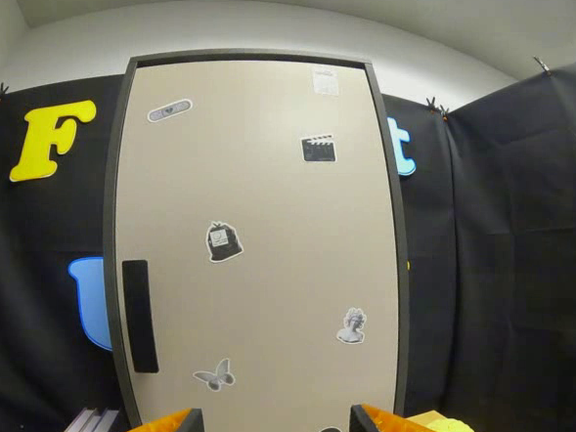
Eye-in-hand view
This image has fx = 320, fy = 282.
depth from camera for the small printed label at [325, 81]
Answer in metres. 0.435 metres from the camera.
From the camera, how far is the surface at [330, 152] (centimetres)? 40.8 centimetres from the camera.
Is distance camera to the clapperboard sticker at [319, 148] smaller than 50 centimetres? yep
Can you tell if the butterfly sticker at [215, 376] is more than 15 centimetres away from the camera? yep
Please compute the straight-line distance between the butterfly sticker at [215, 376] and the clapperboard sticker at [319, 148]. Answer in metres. Just about 0.358 metres.
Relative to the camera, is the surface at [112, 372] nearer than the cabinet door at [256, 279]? nope
